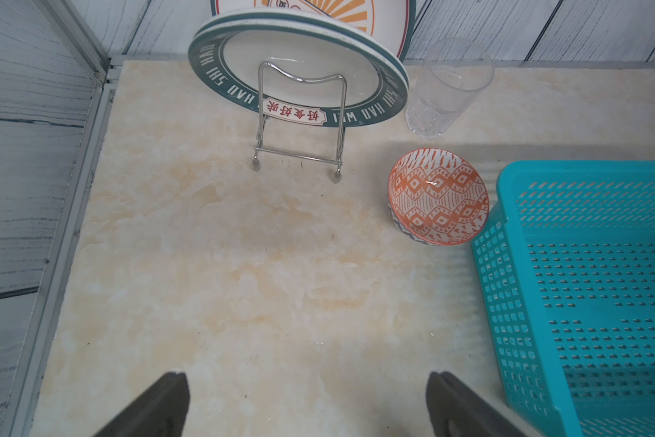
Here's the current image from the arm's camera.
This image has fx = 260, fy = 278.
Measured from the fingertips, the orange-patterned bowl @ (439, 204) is 12.4 inches away.
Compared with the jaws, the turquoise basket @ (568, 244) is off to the right.
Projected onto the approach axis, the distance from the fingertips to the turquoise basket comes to 9.2 inches.
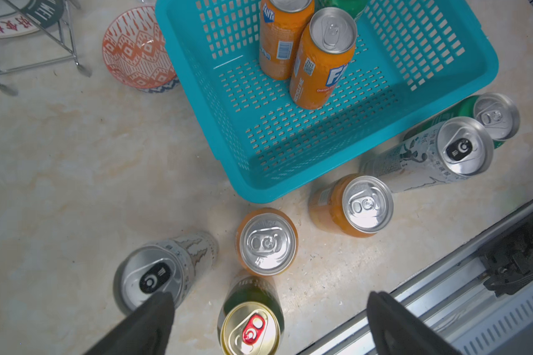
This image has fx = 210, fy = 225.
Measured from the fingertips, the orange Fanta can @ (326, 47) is 9.4 inches away.
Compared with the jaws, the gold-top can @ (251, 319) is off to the left.
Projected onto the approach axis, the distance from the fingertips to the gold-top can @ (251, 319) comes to 1.9 inches.
